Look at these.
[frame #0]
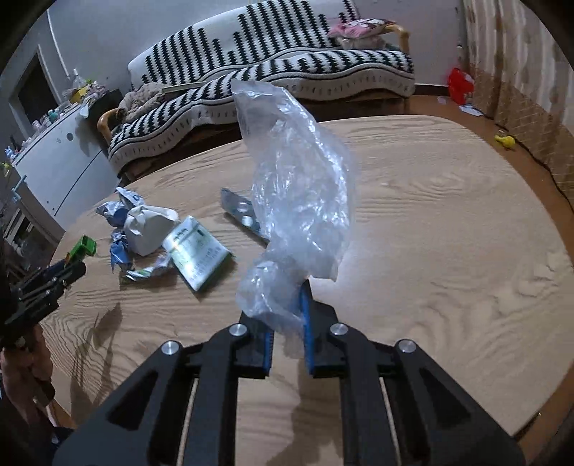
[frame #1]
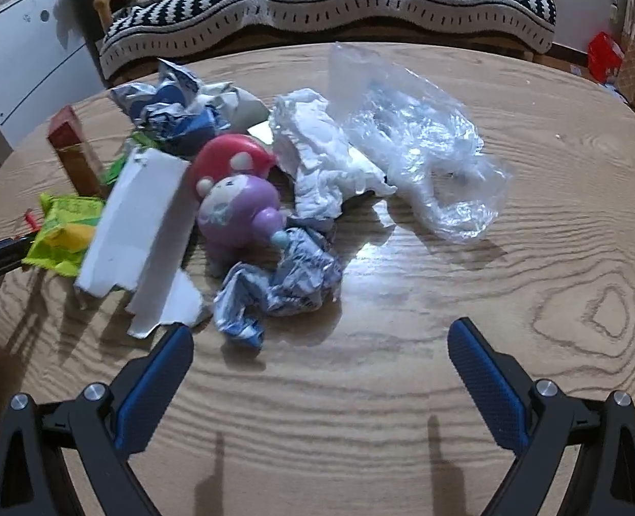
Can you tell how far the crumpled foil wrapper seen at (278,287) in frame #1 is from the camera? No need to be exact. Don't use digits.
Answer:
Sixteen centimetres.
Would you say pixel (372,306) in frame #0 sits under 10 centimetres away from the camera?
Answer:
No.
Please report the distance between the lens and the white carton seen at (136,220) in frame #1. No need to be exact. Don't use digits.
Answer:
Sixteen centimetres.
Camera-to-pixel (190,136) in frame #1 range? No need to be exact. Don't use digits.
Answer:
Eighteen centimetres.
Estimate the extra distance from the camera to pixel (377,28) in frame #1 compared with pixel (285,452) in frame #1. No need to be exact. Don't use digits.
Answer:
Sixty-one centimetres.
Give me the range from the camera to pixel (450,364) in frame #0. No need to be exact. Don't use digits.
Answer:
Twelve centimetres.
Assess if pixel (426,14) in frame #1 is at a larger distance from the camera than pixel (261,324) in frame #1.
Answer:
Yes.
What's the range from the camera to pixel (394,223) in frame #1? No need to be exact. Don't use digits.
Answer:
Twenty centimetres.
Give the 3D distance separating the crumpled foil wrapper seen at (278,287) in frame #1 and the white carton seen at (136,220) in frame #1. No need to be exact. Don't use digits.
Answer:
Nine centimetres.
